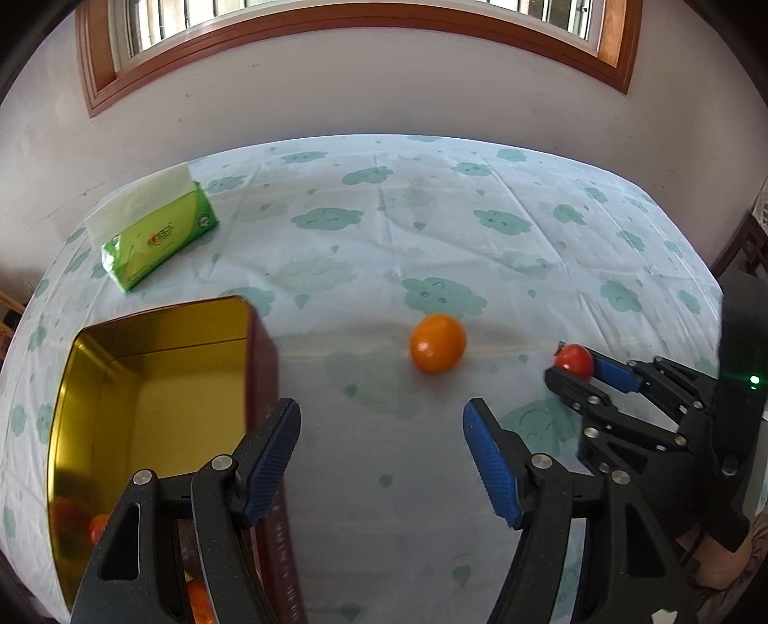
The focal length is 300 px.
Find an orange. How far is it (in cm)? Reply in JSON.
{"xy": [437, 342], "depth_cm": 17.1}
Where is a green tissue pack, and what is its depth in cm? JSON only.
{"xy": [156, 240], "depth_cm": 22.5}
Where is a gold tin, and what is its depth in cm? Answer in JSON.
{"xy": [154, 365], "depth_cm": 18.2}
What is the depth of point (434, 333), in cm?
17.2
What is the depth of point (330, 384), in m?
0.183
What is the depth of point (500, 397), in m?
0.179
